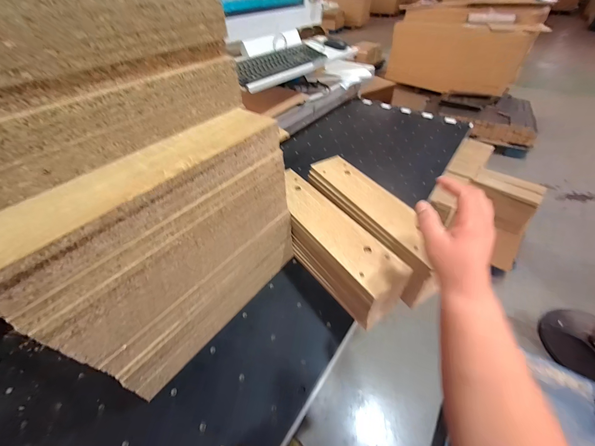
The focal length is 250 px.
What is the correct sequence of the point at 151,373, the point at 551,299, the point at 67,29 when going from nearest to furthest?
1. the point at 67,29
2. the point at 151,373
3. the point at 551,299

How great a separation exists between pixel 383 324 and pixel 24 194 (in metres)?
1.318

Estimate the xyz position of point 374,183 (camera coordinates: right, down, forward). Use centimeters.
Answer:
(17.8, -9.2, 59.2)

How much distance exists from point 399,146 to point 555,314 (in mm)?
1524

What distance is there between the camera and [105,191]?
27.7 cm

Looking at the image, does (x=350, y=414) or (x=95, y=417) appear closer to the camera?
(x=95, y=417)

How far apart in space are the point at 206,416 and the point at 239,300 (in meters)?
0.188

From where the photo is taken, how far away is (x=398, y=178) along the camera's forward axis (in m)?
0.858

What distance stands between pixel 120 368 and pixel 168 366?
87mm

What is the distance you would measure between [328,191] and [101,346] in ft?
1.552

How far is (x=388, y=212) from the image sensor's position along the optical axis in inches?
20.23

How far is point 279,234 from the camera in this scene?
53.7 cm

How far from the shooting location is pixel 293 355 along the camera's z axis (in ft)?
1.515

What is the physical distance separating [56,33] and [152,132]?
0.408 ft

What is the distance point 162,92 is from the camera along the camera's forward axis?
339 mm

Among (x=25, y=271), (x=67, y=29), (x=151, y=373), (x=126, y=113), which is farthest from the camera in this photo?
(x=151, y=373)

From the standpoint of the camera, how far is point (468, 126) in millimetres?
1088

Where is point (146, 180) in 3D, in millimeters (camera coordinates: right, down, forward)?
(-172, -49, 291)

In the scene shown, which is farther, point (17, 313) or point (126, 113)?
point (126, 113)

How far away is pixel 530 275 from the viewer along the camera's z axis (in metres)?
1.435

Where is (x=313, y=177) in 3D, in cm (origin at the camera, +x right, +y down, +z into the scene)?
(3.9, -11.3, 63.0)

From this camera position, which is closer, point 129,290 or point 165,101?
point 129,290

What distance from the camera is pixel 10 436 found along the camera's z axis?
38.0 cm
